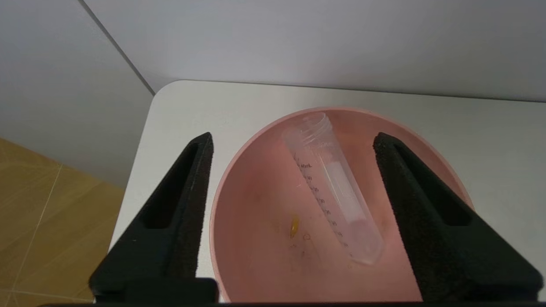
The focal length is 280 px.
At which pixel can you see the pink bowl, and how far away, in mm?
[257,223], 208 mm

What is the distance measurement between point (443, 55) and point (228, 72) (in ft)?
0.59

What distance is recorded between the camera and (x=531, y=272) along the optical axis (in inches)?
2.52

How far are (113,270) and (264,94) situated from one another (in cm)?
22.9

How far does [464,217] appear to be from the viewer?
0.269 ft

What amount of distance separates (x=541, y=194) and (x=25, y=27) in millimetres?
440

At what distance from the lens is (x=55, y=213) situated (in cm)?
102.0

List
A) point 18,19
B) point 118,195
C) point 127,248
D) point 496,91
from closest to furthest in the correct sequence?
point 127,248 → point 18,19 → point 496,91 → point 118,195

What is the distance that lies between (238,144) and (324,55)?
10.7 cm

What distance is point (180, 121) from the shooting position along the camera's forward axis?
27.1 cm

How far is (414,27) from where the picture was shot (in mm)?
196

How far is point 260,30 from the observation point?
0.21 m

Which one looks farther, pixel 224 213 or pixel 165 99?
pixel 165 99

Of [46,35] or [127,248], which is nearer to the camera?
[127,248]

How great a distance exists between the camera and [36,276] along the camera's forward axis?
3.123 ft

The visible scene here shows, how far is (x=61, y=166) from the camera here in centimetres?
107.7

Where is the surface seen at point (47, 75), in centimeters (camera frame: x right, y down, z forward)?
(-23.7, -8.2, 29.3)

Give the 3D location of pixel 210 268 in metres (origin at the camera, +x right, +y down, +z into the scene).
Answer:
(-0.051, 0.093, 0.229)
